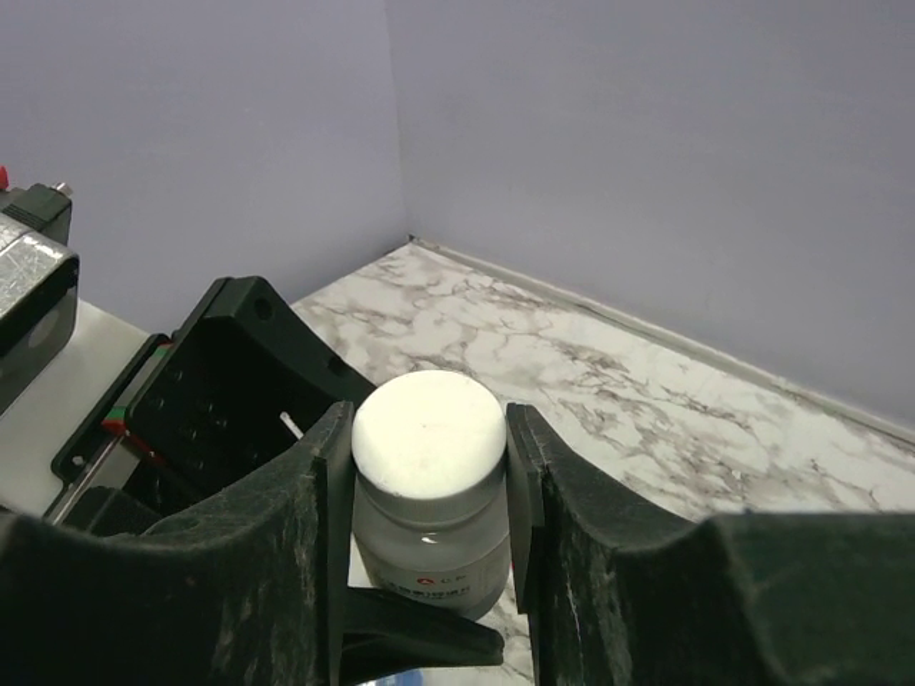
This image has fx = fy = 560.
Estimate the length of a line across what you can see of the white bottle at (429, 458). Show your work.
Physical size ≈ 6.6 cm
Edge pixels: (428, 372), (432, 603)
Size in the image = sqrt((432 - 428)^2 + (603 - 372)^2) = 231 px
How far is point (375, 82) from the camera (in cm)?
81.3
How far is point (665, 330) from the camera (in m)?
0.727
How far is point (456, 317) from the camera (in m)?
0.761
